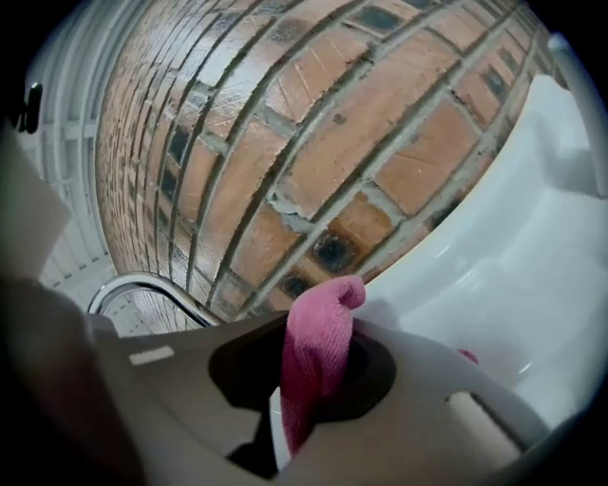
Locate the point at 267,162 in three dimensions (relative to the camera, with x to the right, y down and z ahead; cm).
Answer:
(-3.5, -7.1, 11.9)

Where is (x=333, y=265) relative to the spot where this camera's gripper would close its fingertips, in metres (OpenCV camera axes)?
(0.035, -0.028, 0.035)

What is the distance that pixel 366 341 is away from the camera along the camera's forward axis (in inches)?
2.60

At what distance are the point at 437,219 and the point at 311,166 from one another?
12.0 centimetres

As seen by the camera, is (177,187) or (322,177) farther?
(177,187)

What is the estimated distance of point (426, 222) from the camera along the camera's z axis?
103mm

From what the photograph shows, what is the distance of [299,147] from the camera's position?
0.108 m

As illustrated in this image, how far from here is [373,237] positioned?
0.398ft

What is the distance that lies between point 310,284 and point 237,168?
0.478 ft

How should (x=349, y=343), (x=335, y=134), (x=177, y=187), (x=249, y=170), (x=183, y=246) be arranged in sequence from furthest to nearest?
(x=183, y=246)
(x=177, y=187)
(x=249, y=170)
(x=335, y=134)
(x=349, y=343)

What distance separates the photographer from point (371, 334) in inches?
2.69

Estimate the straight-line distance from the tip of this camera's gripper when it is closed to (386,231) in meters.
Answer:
0.099

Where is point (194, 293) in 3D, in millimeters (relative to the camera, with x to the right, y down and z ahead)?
(-241, 115, 254)

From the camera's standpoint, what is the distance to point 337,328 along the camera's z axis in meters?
0.076

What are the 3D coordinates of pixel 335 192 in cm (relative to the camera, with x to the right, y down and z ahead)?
(2.5, -4.1, 11.6)

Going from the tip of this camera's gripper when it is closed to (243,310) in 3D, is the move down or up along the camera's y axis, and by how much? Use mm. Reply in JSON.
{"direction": "down", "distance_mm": 66}

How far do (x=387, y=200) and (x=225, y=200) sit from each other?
0.531ft

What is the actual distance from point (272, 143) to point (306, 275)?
5.33 inches

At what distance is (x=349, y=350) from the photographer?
0.244ft

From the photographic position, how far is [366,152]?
0.096 meters

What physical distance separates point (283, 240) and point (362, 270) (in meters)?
0.085

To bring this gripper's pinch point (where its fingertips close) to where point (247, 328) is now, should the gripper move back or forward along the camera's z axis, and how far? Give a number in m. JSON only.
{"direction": "back", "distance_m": 0.039}

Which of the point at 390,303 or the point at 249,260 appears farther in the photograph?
the point at 249,260

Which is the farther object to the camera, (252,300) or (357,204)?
(252,300)

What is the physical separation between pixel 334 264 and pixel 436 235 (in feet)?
0.319

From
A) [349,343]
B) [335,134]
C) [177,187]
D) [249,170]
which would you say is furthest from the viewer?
[177,187]

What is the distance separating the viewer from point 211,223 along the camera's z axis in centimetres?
16.4
